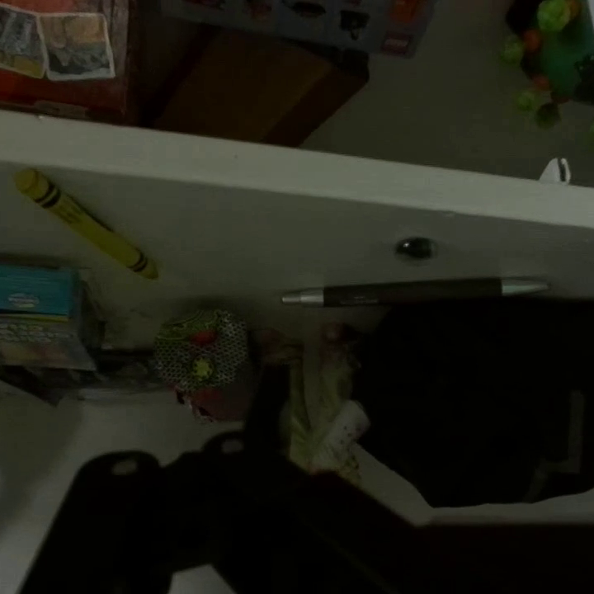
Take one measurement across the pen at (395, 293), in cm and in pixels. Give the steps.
True span: about 13.5 cm
Endpoints: (281, 300), (548, 284)
Span in pixels = sqrt((548 - 281)^2 + (300 - 284)^2) = 267 px
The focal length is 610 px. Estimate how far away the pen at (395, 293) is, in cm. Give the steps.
Distance from the camera = focal length * true span / span in pixels = 610 * 13.5 / 267 = 30.8 cm
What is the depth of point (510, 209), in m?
0.250
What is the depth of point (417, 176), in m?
0.245
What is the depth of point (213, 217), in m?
0.244
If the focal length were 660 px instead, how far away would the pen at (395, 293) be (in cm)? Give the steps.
Distance from the camera = focal length * true span / span in pixels = 660 * 13.5 / 267 = 33.4 cm
